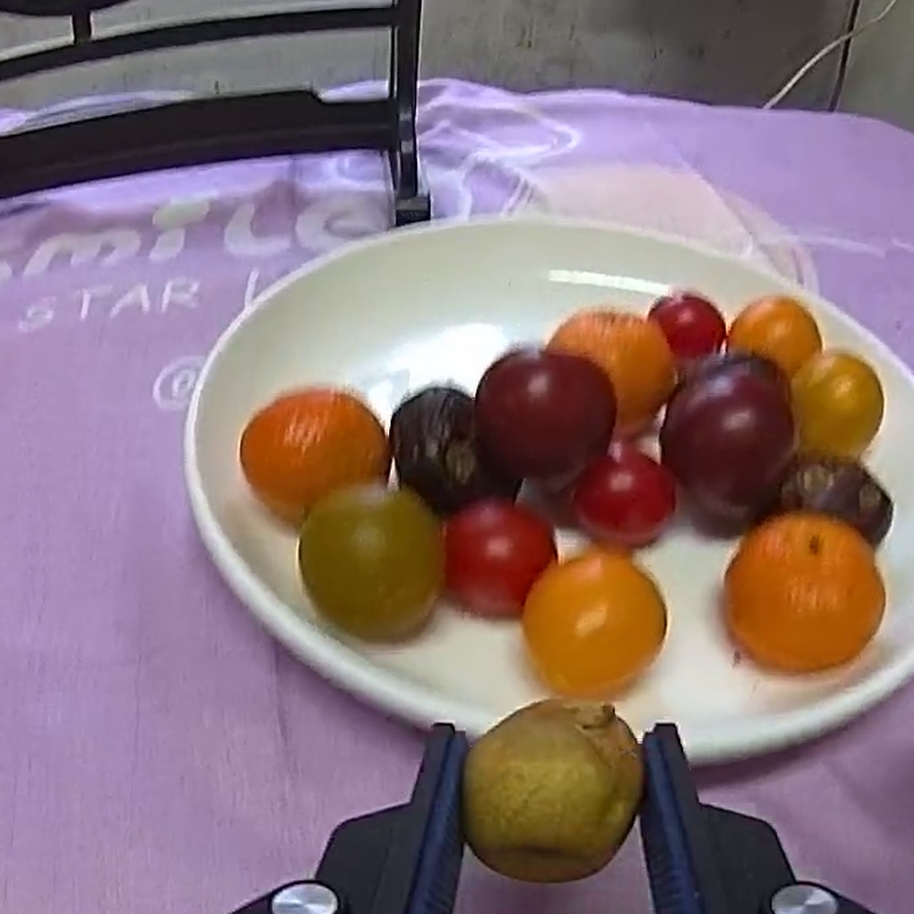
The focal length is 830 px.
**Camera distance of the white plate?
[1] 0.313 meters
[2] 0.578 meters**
[1] 0.313 meters

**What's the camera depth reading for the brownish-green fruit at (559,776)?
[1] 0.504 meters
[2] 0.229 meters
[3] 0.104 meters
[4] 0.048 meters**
[3] 0.104 meters

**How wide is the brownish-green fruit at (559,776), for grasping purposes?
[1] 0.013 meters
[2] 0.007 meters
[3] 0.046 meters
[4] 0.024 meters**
[4] 0.024 meters

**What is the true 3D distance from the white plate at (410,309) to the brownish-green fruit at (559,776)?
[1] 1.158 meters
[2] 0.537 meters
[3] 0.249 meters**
[3] 0.249 meters

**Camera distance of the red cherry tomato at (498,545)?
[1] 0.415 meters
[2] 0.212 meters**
[2] 0.212 meters

